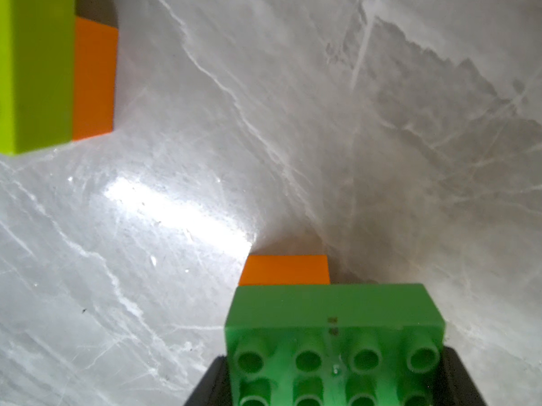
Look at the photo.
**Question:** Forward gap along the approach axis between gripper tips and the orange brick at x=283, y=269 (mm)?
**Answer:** The orange brick at x=283, y=269: 27 mm.

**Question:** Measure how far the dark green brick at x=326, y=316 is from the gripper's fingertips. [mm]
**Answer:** roughly 21 mm

